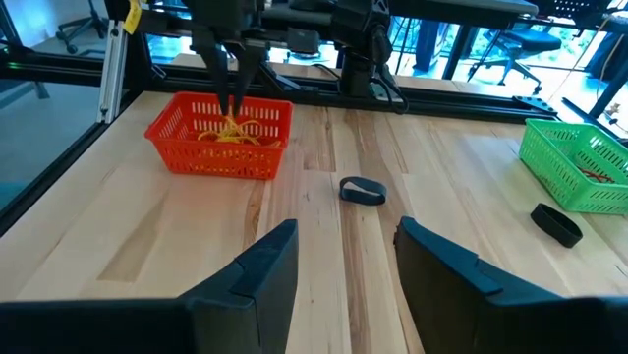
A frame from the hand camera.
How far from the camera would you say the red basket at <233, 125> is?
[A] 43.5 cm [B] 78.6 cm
[A] 43.5 cm
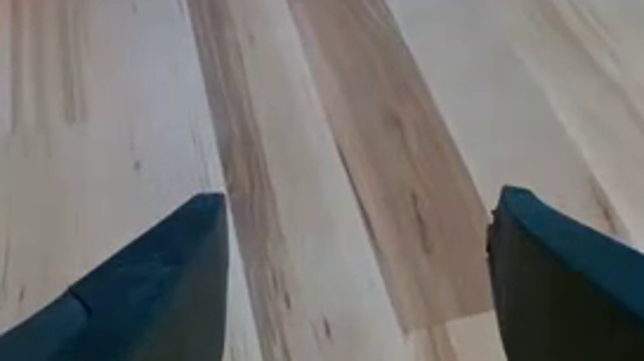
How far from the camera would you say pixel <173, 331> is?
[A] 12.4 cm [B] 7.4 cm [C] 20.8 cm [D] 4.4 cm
[B] 7.4 cm
